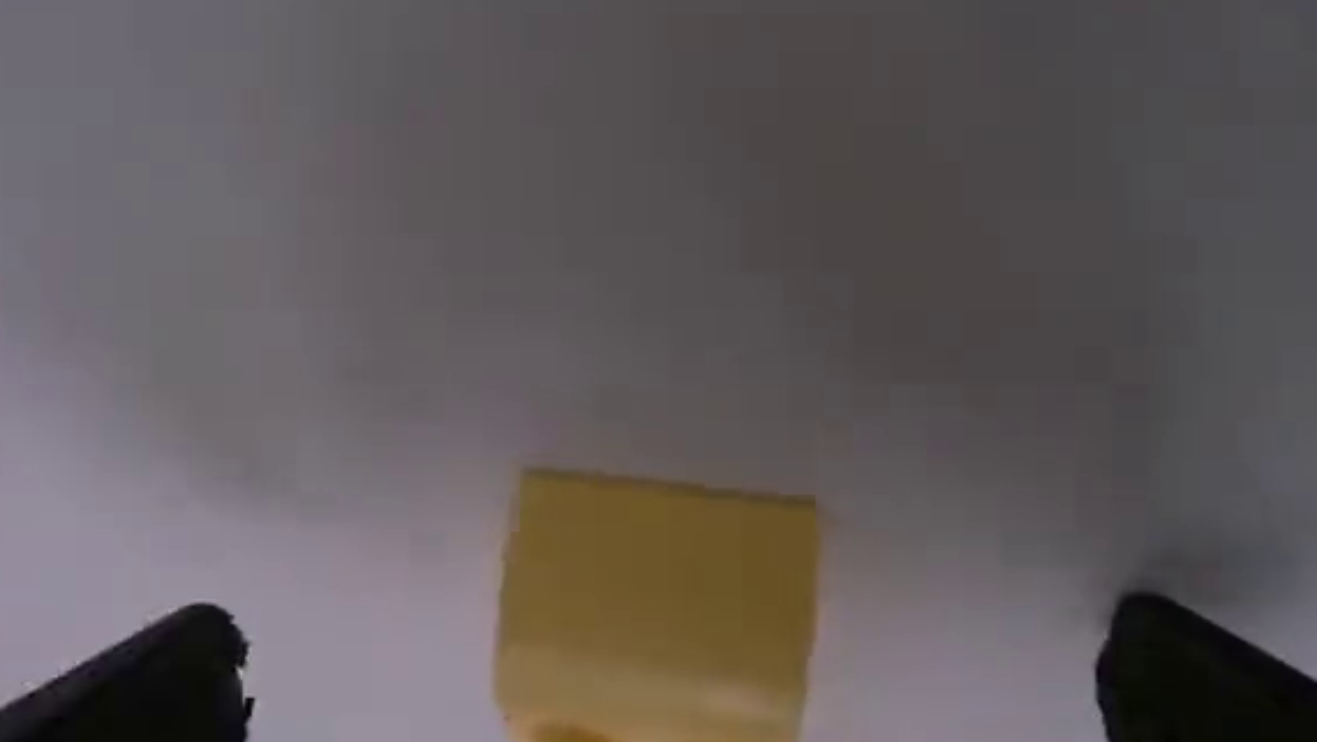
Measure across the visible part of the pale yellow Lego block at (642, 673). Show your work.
Actual span ≈ 3.1 cm
Endpoints: (496, 661), (806, 687)
Span in the image = √((806 − 496)² + (687 − 661)²) = 311 px
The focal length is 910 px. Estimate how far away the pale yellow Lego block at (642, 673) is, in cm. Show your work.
Distance = focal length × actual span ÷ span in the image = 910 × 3.1 ÷ 311 = 9.1 cm
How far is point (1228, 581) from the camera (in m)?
0.093
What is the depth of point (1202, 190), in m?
0.062
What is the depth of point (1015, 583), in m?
0.099
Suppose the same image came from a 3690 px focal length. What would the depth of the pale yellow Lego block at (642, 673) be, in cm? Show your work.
Distance = focal length × actual span ÷ span in the image = 3690 × 3.1 ÷ 311 = 36.8 cm
